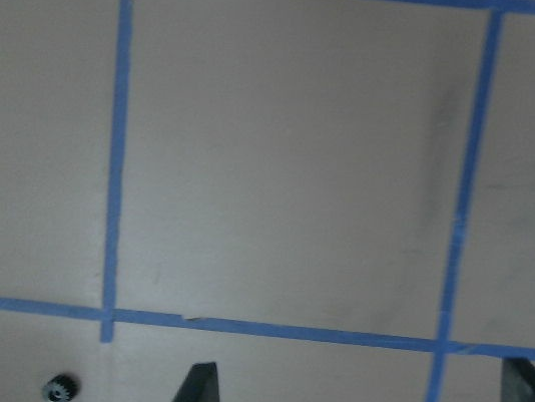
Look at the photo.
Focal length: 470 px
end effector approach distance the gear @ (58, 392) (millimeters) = 198
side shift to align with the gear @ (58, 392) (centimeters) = 22 left
